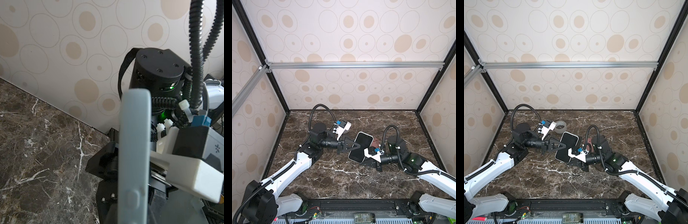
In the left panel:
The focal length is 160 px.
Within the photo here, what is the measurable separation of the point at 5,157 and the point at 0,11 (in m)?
0.48

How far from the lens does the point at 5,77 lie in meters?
0.72

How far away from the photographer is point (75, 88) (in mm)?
727

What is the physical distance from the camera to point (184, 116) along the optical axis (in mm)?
152

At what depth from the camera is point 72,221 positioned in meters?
0.39

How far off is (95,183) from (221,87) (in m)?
0.43

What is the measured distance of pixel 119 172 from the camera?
5.7 cm

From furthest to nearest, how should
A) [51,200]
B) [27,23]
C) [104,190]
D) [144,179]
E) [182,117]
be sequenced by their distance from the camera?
1. [27,23]
2. [51,200]
3. [104,190]
4. [182,117]
5. [144,179]

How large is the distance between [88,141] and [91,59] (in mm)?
301

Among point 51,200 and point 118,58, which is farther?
point 118,58

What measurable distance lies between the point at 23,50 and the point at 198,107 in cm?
69.4

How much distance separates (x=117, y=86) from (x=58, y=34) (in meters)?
0.28

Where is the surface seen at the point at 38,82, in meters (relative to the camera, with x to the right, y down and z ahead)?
(-0.298, -0.110, 0.724)

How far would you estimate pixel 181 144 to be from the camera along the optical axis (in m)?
0.12

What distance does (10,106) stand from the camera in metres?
0.56

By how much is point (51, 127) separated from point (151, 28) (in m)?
0.49

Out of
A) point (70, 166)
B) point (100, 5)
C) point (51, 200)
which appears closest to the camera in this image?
point (51, 200)

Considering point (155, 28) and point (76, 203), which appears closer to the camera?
point (76, 203)

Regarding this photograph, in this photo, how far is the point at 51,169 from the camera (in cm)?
46.7

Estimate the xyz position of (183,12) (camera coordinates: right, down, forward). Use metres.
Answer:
(0.258, -0.333, 0.580)

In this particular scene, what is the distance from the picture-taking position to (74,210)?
0.41 metres

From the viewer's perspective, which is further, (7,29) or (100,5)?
(7,29)

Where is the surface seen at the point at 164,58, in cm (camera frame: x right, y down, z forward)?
(6.5, -6.1, 19.7)
